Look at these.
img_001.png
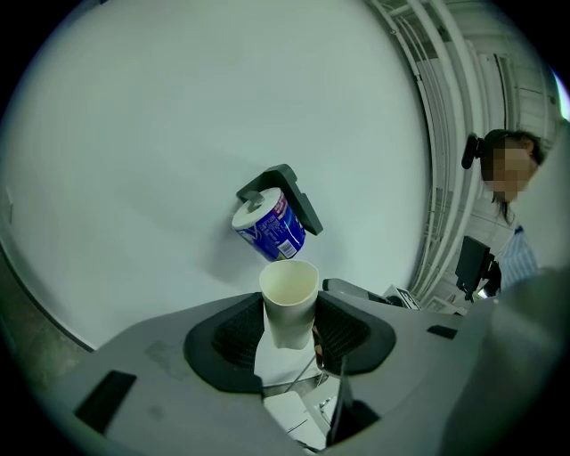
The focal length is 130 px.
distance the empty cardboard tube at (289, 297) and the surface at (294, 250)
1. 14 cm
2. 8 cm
1
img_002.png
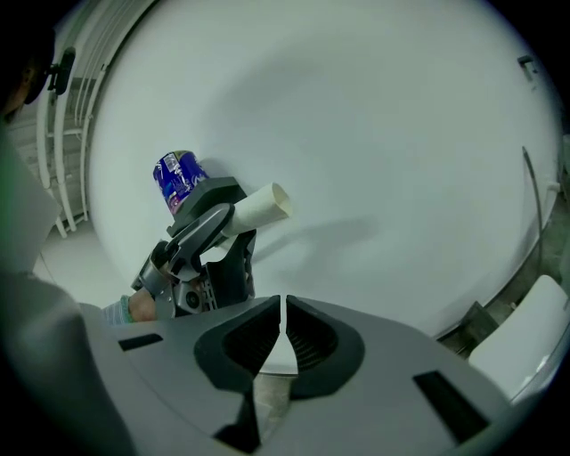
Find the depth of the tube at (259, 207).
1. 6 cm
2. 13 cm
2
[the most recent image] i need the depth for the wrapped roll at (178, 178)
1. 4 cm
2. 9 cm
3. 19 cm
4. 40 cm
3
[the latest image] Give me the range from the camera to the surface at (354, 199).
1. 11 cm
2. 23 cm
2
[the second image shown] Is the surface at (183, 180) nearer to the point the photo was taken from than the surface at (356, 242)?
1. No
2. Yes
2
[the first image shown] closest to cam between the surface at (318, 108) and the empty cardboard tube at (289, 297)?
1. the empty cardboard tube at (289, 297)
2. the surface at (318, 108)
1
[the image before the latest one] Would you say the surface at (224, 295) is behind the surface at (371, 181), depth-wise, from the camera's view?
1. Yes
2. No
2
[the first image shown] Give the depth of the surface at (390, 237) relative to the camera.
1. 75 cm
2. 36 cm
1
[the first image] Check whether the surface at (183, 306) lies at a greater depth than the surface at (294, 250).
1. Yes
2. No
1
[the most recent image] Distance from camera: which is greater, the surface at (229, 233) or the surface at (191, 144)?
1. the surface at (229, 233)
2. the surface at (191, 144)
2
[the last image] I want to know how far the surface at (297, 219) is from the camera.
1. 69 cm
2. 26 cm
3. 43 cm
2
